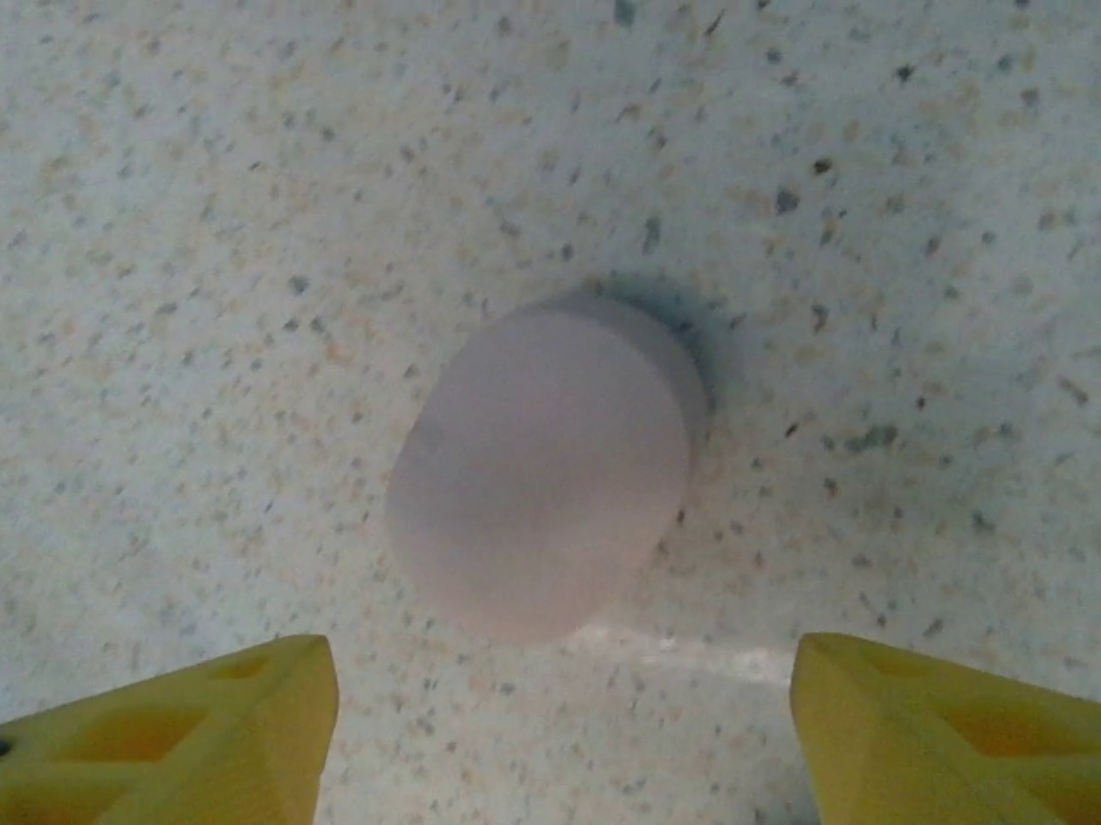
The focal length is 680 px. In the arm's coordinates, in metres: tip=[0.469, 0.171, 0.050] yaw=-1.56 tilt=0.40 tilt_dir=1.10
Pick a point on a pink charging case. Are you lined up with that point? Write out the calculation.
Pink charging case: at (547, 473)
Going straight down, the gripper lands at: (589, 623)
Offset right in the image: about -0.006 m
Offset up in the image: about 0.025 m
Image right, in the arm's axes = (cos(yaw), sin(yaw)) = (cos(-1.56), sin(-1.56)) = (0.011, -1.000)
Image up, in the arm's axes = (-sin(yaw), cos(yaw)) = (1.000, 0.011)
Move = offset right * image right + offset up * image up = -0.006 * (0.011, -1.000) + 0.025 * (1.000, 0.011) = (0.025, 0.006) m
New position = tip + move = (0.469, 0.171) + (0.025, 0.006) = (0.494, 0.177) m
Length of the move = sqrt(0.025^2 + 0.006^2) = 0.026 m
Lined up (within 0.02 m)? 0.026 >= 0.02, so no
